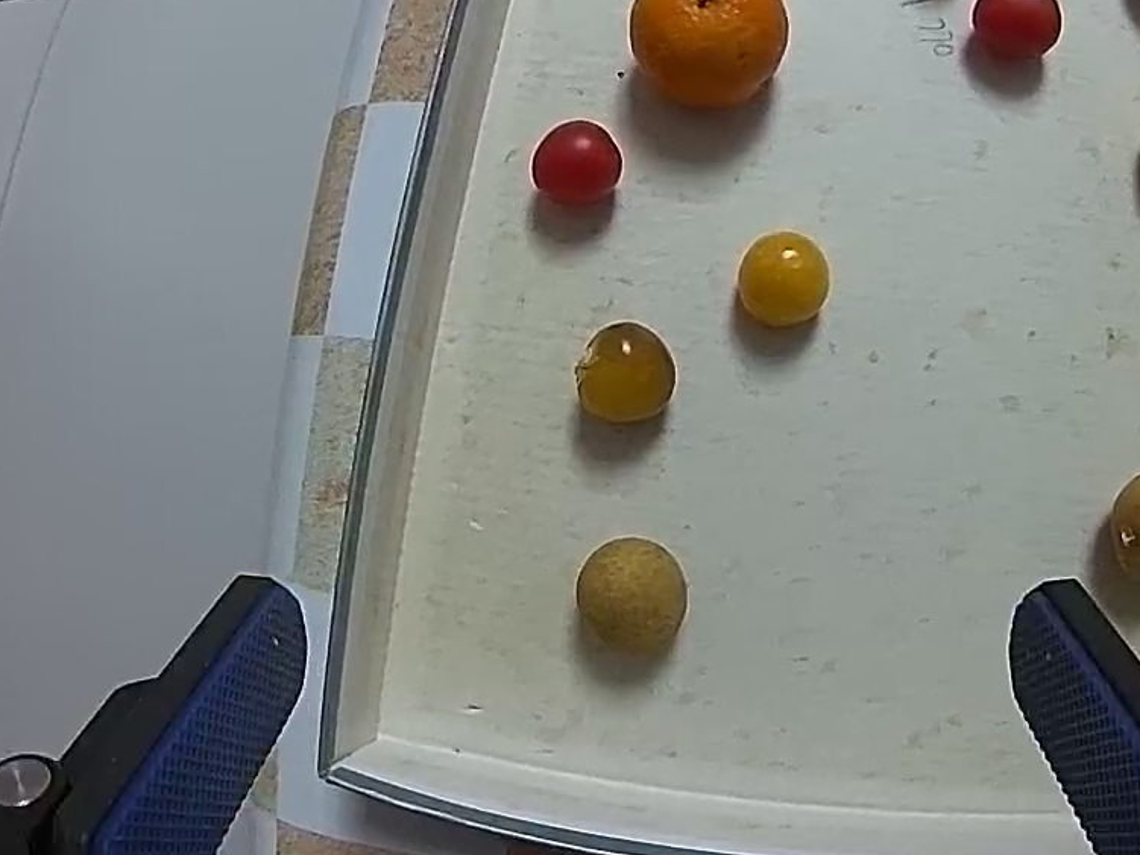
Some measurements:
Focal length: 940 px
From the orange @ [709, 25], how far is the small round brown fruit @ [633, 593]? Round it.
13 cm
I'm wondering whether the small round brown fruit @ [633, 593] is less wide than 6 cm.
yes
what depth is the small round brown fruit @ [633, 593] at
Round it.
19 cm
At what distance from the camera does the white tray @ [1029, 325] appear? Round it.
22 cm
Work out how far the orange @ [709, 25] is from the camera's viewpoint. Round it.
21 cm
